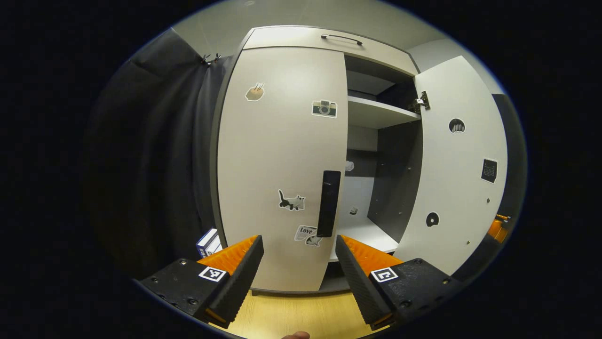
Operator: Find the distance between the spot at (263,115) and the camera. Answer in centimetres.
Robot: It's 26.1 cm away.
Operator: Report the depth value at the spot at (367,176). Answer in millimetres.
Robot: Close to 565 mm.
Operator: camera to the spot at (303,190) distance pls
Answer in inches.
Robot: The depth is 11.2 in.
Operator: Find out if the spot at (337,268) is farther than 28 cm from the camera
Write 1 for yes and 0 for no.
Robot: 1
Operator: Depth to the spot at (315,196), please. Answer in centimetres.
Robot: 28.6 cm, roughly.
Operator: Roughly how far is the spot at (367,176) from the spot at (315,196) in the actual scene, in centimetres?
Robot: That's roughly 36.9 cm.
